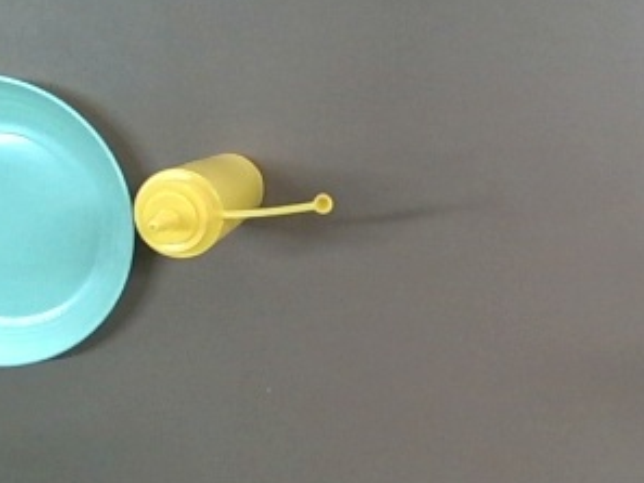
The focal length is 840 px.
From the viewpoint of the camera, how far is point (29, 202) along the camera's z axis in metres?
0.599

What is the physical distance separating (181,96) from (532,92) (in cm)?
23.8

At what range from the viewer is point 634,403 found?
0.589 metres

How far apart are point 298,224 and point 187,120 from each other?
10.3cm

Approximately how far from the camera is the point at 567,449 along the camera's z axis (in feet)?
1.965

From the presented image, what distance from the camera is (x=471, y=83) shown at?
0.560 meters

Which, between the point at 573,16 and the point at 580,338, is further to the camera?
the point at 580,338

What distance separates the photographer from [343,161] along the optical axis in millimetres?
577

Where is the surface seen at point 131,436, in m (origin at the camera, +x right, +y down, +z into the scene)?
(-0.139, 0.143, 0.628)

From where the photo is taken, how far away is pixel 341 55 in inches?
22.25

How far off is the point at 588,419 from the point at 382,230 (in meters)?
0.204

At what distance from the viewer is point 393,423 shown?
60.7 centimetres

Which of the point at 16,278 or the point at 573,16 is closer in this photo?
the point at 573,16

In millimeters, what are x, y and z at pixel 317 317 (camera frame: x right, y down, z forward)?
(-2, 54, 598)

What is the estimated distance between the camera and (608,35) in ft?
1.794

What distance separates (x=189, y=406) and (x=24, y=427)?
0.124 m

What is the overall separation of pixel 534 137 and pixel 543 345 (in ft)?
0.485

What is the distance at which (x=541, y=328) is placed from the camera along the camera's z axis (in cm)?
58.5

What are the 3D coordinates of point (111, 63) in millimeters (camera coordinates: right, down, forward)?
(-141, -120, 582)

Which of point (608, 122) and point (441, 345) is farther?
point (441, 345)

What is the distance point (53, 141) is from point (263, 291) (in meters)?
0.175
